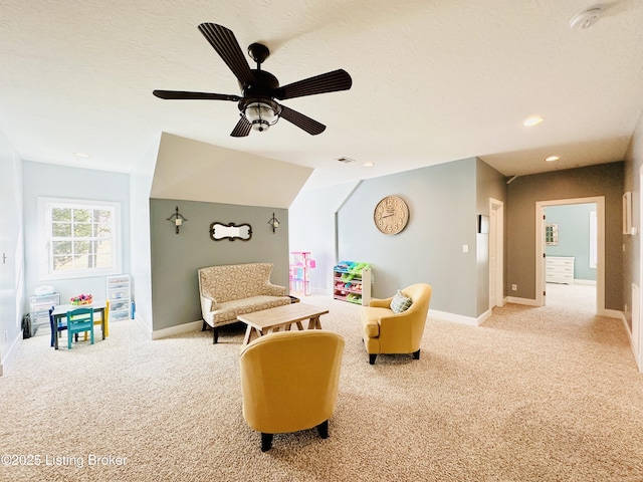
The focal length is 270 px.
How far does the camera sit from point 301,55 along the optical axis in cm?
181

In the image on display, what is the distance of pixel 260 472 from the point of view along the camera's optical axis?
157 centimetres

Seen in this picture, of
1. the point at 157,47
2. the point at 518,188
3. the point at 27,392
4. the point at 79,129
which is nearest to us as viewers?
the point at 157,47

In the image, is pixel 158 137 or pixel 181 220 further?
pixel 181 220

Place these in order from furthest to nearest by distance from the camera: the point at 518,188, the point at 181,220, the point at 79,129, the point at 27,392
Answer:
1. the point at 518,188
2. the point at 181,220
3. the point at 79,129
4. the point at 27,392

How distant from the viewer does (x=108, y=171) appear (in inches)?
188

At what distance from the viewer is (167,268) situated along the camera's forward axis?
3805 mm

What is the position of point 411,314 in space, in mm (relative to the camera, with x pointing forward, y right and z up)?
(2869, 963, -791)

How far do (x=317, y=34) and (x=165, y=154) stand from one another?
8.37ft

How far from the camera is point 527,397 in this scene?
2283 mm

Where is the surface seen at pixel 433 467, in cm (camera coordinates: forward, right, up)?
(159, 66, -134)

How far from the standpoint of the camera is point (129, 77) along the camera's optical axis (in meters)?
2.04

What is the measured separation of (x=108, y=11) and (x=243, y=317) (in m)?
2.83

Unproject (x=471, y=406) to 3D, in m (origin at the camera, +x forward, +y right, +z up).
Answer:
(2.16, 1.21, -1.33)

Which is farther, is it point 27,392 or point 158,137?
point 158,137

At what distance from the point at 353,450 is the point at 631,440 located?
73.8 inches

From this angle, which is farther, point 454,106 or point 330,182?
point 330,182

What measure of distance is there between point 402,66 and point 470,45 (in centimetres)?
43

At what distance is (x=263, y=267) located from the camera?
15.4 ft

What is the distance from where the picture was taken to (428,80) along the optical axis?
2.10 metres

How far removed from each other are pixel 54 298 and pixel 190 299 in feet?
7.43

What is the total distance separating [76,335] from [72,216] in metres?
2.13

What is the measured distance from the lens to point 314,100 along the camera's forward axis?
242 centimetres
